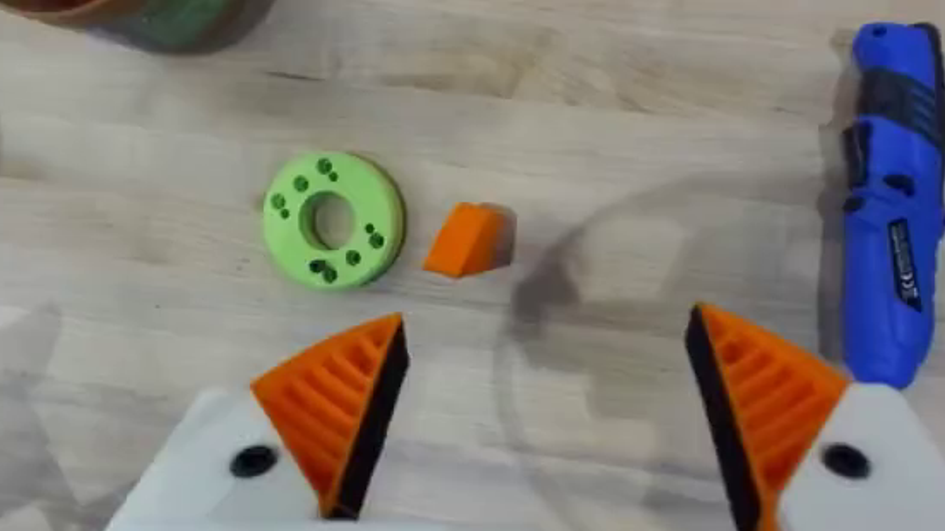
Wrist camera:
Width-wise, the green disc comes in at nine centimetres.
